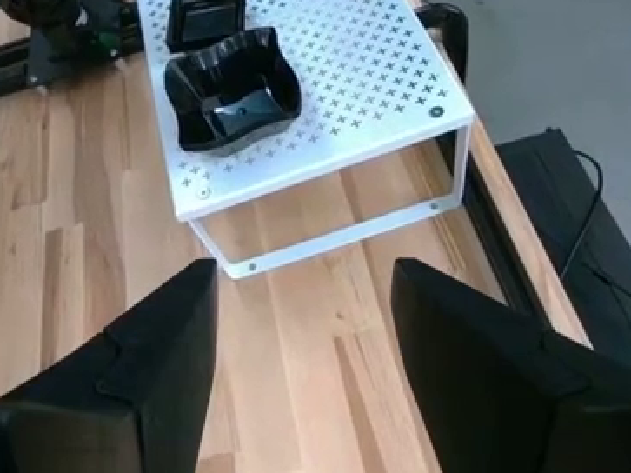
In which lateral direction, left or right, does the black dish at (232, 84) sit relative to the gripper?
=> left
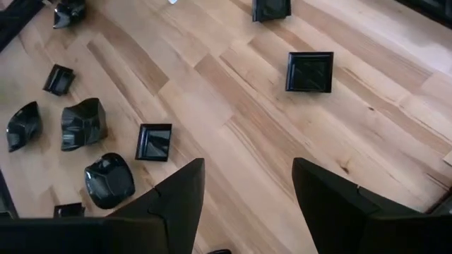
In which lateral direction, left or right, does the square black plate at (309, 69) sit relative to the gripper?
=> right
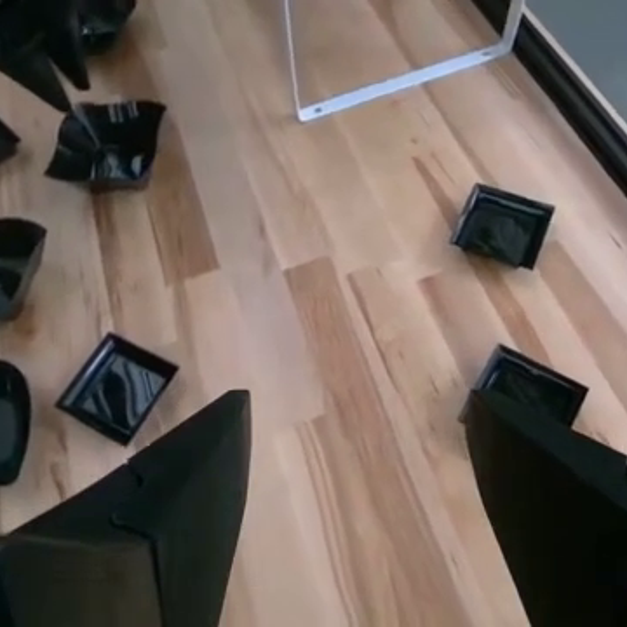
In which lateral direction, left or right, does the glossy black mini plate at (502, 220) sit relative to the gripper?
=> right
